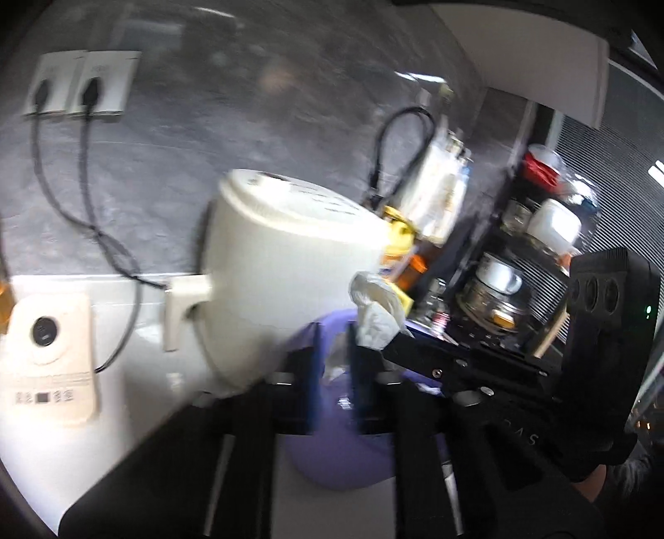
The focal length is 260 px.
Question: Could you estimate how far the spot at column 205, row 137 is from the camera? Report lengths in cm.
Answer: Approx. 30.1 cm.

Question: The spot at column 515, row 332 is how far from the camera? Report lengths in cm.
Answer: Approx. 55.4 cm.

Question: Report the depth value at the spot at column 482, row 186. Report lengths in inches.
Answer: Approx. 25.9 in.

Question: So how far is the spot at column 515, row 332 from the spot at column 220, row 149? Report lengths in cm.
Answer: Approx. 79.4 cm.

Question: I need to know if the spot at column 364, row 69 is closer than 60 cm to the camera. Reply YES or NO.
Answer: YES.

